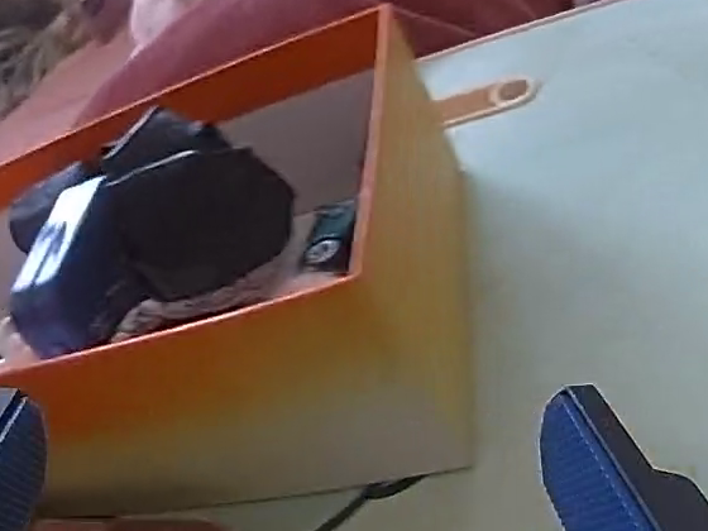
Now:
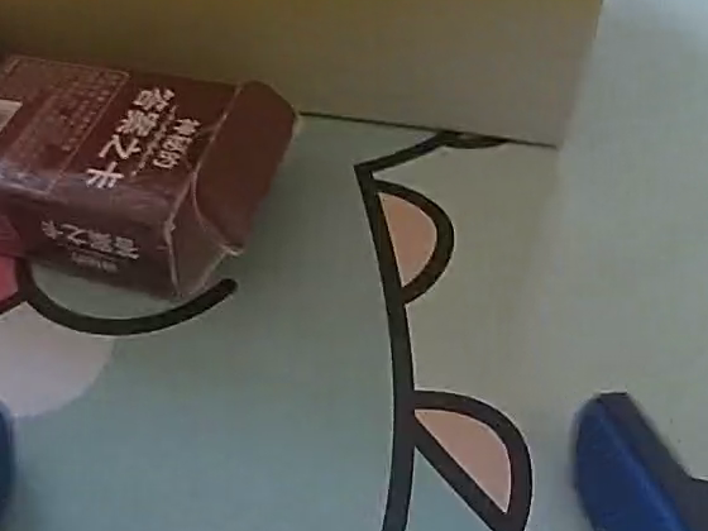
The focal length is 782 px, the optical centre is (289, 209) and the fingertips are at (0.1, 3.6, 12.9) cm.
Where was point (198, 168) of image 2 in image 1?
out of view
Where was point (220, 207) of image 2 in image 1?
out of view
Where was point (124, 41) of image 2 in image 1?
[111, 483]
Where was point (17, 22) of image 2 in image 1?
[38, 484]
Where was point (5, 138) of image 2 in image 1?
out of view
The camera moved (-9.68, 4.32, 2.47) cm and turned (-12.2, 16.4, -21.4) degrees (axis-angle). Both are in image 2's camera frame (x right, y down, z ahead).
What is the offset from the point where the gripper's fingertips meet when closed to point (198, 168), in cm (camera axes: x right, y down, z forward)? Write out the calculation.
Match in image 1: out of view, so can't triangulate
Depth by eye ~ 14.5 cm
Right of the camera = (x - centre x) * depth / focal length = (198 - 289) * 14.5 / 782 = -1.7 cm
Down from the camera = (y - centre y) * depth / focal length = (168 - 209) * 14.5 / 782 = -0.8 cm
From the fingertips = (right, down, depth) - fingertips = (-1.7, -0.8, 14.5) - (0.1, 3.6, 12.9) = (-1.8, -4.4, 1.6) cm
Would the fingertips close on that exact spot? no
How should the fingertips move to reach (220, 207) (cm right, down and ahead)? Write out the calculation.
Match in image 1: out of view, so can't triangulate
Depth by eye ~ 14.7 cm
Right of the camera = (x - centre x) * depth / focal length = (220 - 289) * 14.7 / 782 = -1.3 cm
Down from the camera = (y - centre y) * depth / focal length = (207 - 209) * 14.7 / 782 = 0.0 cm
From the fingertips = (right, down, depth) - fingertips = (-1.3, 0.0, 14.7) - (0.1, 3.6, 12.9) = (-1.4, -3.6, 1.8) cm
Would the fingertips close on that exact spot? no
